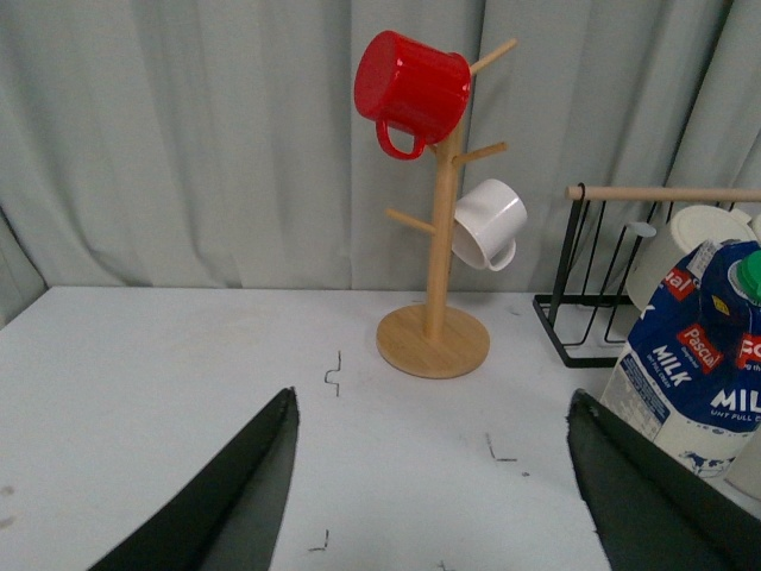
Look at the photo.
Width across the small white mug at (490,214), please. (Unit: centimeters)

Approx. 6.6cm

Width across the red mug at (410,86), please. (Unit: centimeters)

Approx. 8.8cm

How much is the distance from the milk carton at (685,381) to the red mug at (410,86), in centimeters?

Approx. 27.2cm

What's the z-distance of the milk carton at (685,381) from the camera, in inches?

Approx. 11.9in

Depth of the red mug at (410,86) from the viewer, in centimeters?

Approx. 34.0cm

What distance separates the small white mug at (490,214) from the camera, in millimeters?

Approx. 458mm

